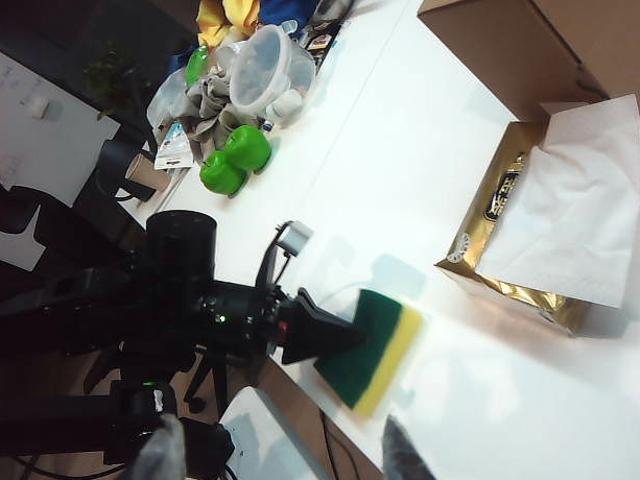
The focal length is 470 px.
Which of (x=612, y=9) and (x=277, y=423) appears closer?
(x=612, y=9)

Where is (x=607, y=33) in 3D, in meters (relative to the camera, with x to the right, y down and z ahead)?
(0.175, -0.126, 0.286)

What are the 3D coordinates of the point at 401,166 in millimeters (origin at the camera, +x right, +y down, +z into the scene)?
(96, -87, 560)

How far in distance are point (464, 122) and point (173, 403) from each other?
1.433 ft

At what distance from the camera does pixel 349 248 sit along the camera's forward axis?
56.8cm

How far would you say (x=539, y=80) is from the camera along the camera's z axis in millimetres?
320

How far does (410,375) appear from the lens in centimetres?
41.6

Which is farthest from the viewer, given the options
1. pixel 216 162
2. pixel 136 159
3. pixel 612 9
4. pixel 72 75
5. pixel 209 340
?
pixel 72 75

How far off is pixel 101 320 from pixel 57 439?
14.8cm

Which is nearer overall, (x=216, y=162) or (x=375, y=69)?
(x=375, y=69)

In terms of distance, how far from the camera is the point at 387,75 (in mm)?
677

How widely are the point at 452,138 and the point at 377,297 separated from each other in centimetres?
19.4

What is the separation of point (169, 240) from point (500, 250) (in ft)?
0.858

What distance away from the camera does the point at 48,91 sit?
10.594 ft

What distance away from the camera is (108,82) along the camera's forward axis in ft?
5.201

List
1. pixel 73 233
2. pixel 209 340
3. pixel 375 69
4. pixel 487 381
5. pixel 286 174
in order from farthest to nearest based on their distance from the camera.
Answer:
pixel 73 233 > pixel 286 174 > pixel 375 69 > pixel 209 340 > pixel 487 381

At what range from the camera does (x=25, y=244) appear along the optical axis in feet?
11.284

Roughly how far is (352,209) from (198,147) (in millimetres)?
573

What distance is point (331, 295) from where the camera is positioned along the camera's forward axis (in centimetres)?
55.4

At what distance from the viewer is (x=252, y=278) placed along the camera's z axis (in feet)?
2.387

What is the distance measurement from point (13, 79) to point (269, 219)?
125.03 inches

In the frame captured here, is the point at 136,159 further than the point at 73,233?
No

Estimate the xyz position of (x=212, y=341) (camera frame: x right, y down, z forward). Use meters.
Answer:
(-0.099, 0.094, 0.441)
